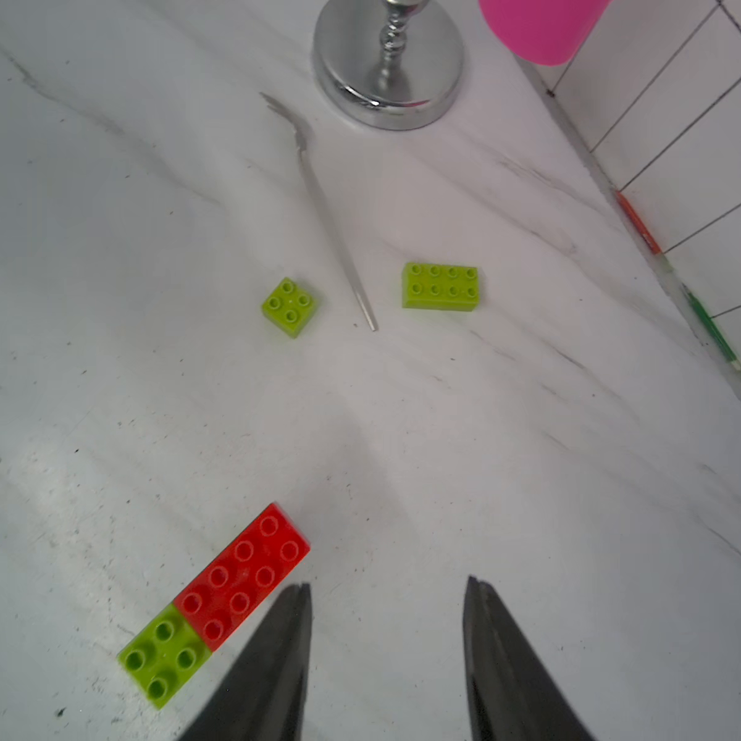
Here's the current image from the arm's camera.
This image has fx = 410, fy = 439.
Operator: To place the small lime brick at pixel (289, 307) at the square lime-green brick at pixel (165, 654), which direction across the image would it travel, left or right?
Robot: left
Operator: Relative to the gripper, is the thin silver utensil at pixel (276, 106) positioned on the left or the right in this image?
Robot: left
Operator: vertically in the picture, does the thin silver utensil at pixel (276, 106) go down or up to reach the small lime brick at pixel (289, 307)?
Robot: down
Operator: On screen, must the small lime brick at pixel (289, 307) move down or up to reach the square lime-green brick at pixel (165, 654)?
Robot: down
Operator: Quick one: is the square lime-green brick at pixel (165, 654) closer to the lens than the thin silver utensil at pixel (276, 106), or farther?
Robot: closer
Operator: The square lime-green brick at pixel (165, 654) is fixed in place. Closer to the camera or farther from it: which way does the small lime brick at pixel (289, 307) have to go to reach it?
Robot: closer
